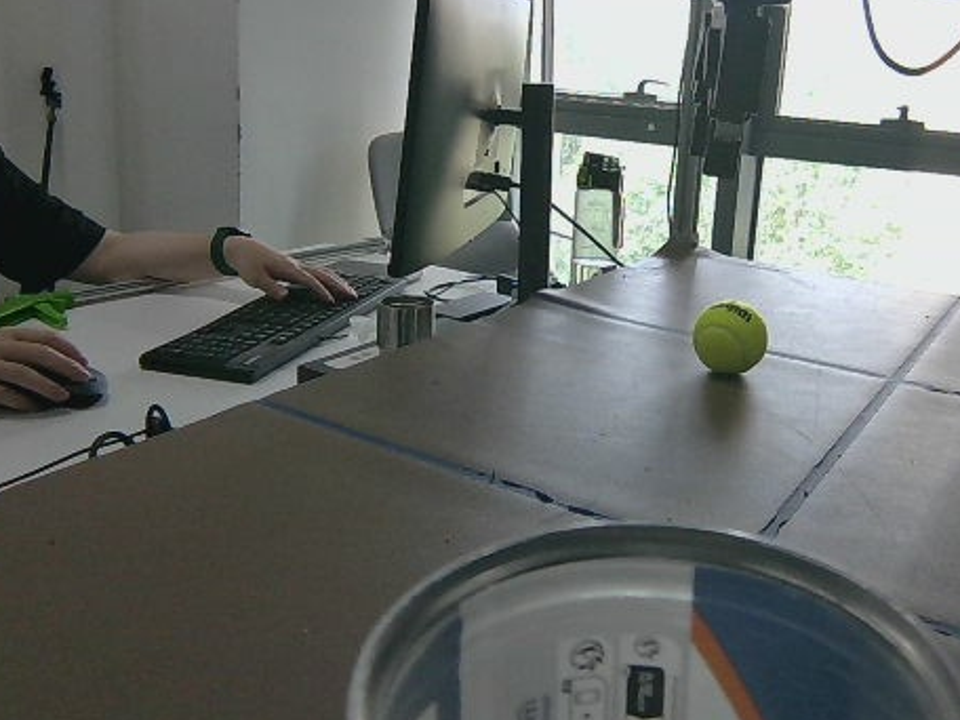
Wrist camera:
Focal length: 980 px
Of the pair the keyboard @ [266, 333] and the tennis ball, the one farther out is the keyboard.
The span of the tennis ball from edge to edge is 6 cm.
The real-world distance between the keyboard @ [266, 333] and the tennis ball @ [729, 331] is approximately 61 cm.
